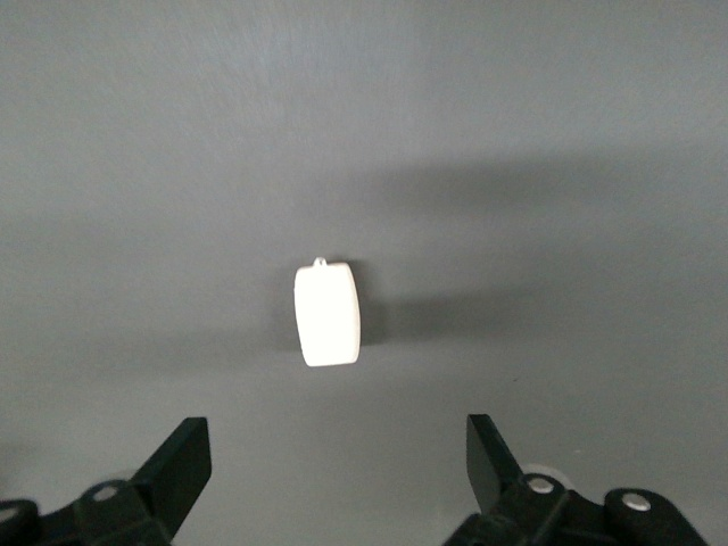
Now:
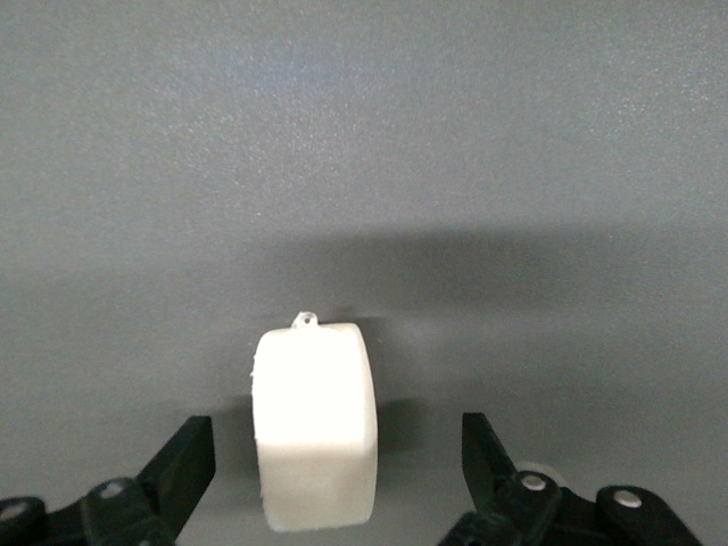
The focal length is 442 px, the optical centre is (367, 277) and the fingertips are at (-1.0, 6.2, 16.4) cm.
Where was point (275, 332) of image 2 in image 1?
[304, 269]
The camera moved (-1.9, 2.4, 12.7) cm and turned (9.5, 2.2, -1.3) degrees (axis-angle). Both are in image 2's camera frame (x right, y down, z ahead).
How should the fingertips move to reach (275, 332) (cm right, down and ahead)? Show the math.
In image 1: (304, 269)
Lens distortion: small, but the shift is too small to rely on once the turn is undone
Depth ≈ 14.5 cm
Right of the camera = (x - centre x) * depth / focal length = (275 - 367) * 14.5 / 442 = -3.0 cm
Down from the camera = (y - centre y) * depth / focal length = (332 - 277) * 14.5 / 442 = 1.8 cm
Offset = (right, down, depth) - fingertips = (-3.0, 1.8, 14.5) - (-1.0, 6.2, 16.4) = (-2.0, -4.4, -1.9) cm
Between the fingers? no
